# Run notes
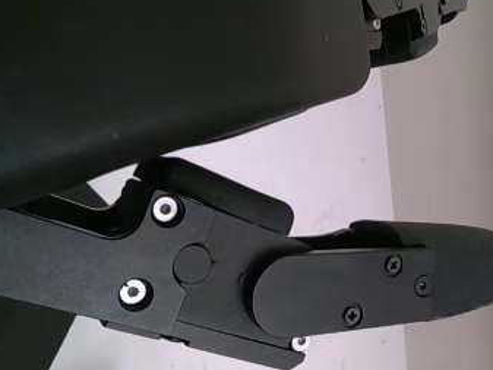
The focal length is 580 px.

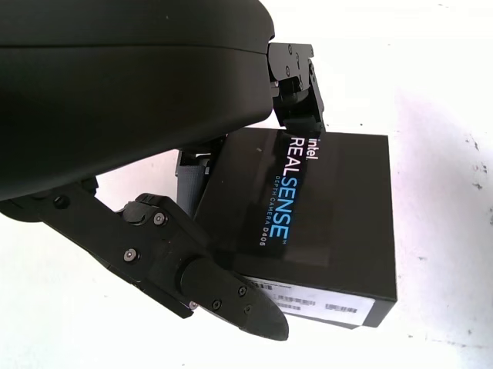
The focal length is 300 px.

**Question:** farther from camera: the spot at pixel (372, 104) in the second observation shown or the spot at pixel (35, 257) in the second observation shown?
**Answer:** The spot at pixel (372, 104) in the second observation shown

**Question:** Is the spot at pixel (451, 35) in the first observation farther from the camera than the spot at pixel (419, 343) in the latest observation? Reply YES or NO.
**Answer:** YES

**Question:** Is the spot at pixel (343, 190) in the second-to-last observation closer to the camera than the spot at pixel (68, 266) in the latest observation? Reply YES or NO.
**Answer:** NO

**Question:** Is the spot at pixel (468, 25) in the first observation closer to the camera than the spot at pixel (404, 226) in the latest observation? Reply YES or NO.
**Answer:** NO

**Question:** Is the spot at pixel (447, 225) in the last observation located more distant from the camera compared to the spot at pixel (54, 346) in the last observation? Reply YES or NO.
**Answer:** YES

